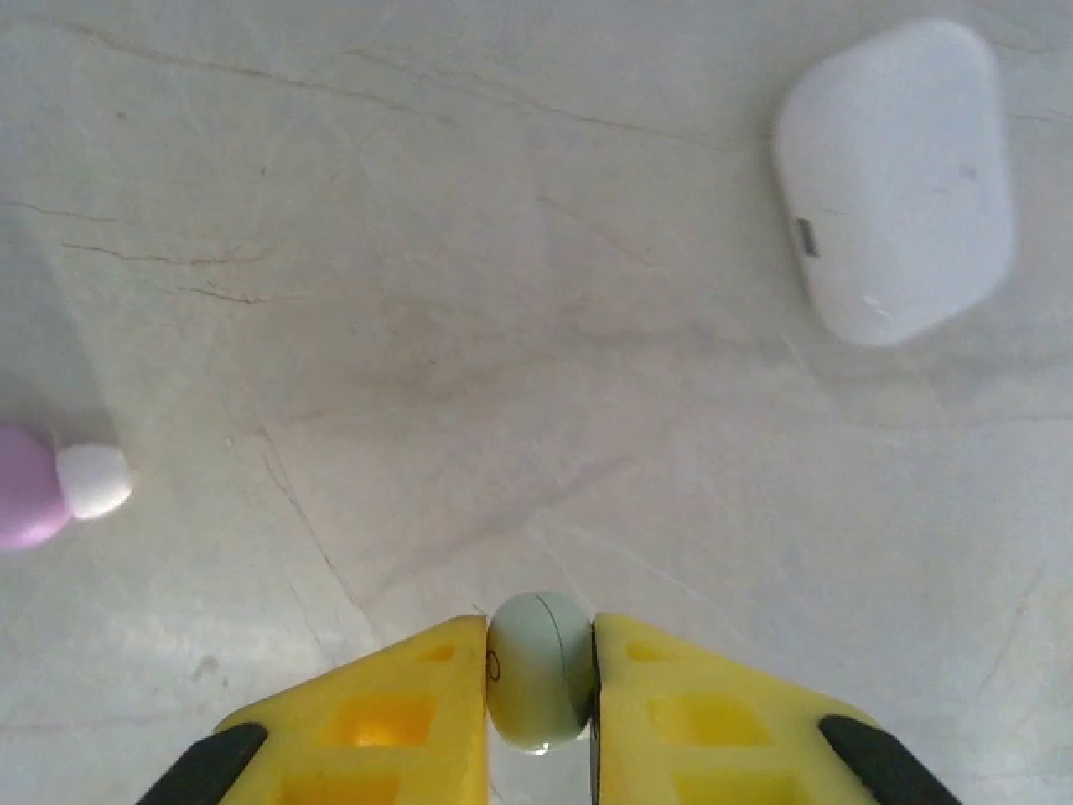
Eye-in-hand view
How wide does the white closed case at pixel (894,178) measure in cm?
4.4 cm
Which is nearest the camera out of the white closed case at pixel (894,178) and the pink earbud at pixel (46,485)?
the pink earbud
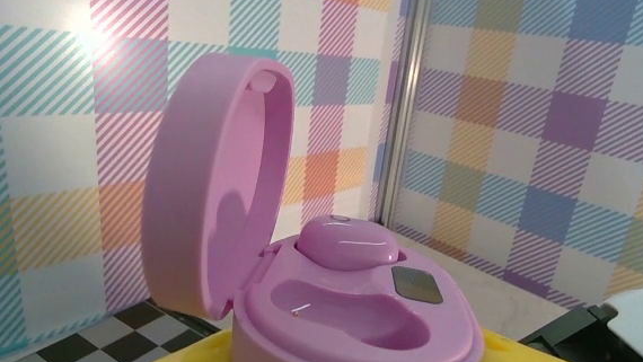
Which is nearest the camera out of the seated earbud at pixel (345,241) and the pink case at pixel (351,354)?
the pink case
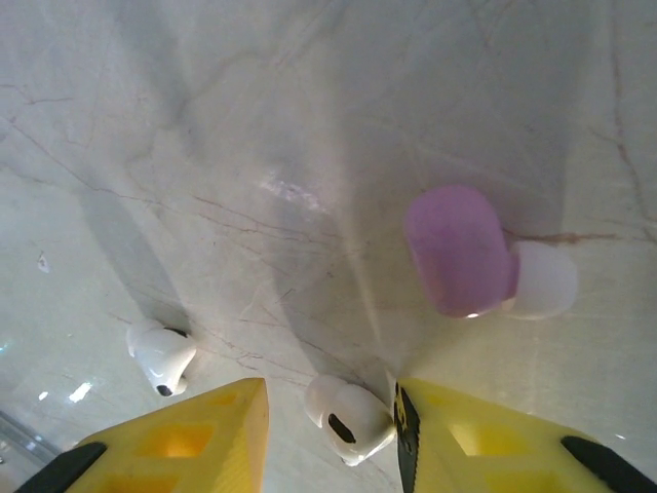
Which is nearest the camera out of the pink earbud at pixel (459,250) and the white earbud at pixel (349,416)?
the pink earbud
